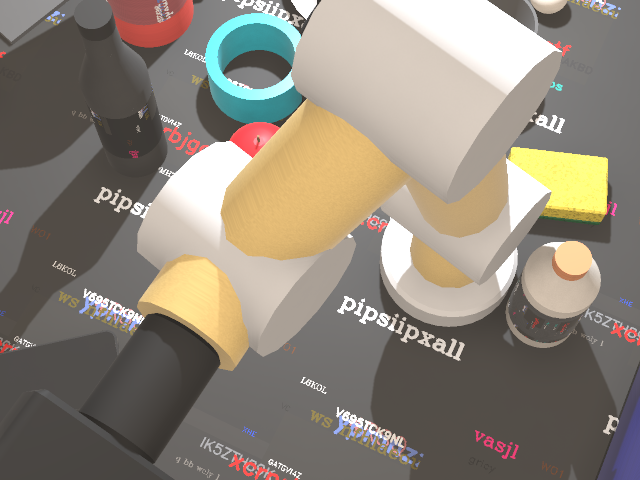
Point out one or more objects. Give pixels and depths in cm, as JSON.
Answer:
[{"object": "sponge", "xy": [568, 183], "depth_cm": 102.3}]

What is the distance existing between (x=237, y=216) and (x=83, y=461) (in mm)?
165

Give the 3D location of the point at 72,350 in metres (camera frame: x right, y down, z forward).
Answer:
(-0.223, 0.100, 0.977)

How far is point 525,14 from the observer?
1.053 metres

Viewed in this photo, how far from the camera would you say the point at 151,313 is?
66.9 centimetres

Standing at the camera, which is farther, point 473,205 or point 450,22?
point 473,205

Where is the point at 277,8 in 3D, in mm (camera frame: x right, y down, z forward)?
(-44, -242, 1132)

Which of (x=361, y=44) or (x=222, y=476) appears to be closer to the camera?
(x=361, y=44)

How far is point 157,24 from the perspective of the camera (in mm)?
1079

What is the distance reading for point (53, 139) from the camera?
107.0 centimetres

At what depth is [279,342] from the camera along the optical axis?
698mm

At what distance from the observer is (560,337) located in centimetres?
96.5

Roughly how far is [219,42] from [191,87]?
6.1 centimetres

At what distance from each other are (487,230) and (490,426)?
0.700 ft

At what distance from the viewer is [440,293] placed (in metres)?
0.971

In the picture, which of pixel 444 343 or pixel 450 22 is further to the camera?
pixel 444 343

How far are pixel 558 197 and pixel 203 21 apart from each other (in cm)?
40.8

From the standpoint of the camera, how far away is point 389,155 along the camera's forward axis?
556 millimetres
